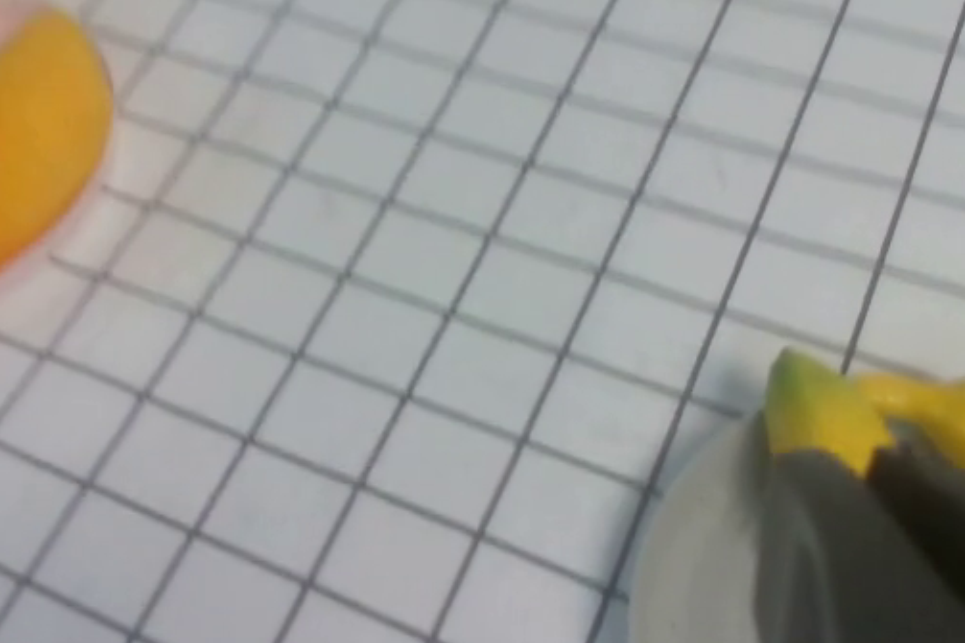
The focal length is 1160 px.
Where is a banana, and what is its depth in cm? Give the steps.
Location: (818, 409)
Edges: (765, 397), (887, 426)
Size in the image = √((887 - 765)² + (426 - 397)²) = 125 px
Real size ≈ 3.8 cm
Distance = focal length · real size / size in the image = 1160 · 3.8 / 125 = 35.3 cm
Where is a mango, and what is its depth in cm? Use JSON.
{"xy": [0, 154], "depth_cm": 45.7}
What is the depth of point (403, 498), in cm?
42.0
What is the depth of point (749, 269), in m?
0.455
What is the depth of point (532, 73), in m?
0.524
